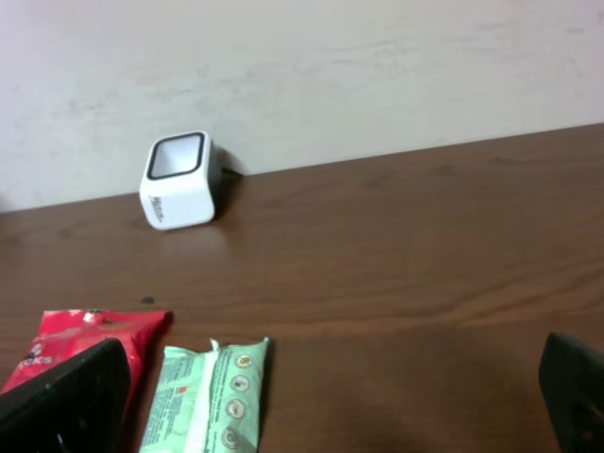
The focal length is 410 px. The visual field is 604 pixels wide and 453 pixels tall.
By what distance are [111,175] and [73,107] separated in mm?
111

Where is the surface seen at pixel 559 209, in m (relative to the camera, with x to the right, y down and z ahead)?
(0.262, -0.017, 0.397)

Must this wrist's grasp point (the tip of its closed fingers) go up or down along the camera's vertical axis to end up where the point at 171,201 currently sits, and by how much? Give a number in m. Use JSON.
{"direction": "up", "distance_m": 0.065}

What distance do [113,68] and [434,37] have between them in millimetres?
436

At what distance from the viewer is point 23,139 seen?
64.7 centimetres

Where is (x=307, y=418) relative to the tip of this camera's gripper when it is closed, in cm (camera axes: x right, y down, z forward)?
(-0.2, 9.1, 17.2)

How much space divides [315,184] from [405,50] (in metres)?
0.21

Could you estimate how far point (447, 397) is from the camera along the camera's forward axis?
25.6 centimetres

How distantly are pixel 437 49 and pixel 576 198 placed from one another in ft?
0.84

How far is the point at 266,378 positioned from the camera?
302 millimetres

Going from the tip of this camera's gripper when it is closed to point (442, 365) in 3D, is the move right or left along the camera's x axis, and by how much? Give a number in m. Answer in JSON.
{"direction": "right", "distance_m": 0.091}

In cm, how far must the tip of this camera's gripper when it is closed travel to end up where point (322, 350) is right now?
22.6

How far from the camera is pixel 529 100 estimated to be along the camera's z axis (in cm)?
54.2

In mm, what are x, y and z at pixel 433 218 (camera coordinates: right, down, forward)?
(143, -9, 433)

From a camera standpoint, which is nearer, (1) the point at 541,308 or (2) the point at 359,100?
(1) the point at 541,308

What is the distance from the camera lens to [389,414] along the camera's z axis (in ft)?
0.84

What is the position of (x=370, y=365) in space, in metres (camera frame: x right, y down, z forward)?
(0.050, 0.100, 0.291)

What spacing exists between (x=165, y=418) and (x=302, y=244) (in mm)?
226

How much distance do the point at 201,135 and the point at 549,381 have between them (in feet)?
1.76

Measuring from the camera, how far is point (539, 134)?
554 mm

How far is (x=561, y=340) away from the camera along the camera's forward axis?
0.278ft

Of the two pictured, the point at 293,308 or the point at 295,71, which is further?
the point at 295,71

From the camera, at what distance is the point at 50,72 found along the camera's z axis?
1.929 feet

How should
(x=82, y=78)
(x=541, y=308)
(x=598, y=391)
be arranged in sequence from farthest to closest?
1. (x=82, y=78)
2. (x=541, y=308)
3. (x=598, y=391)

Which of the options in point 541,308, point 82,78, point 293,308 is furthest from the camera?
point 82,78

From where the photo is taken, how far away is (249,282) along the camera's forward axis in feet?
1.33

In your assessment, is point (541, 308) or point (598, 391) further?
point (541, 308)
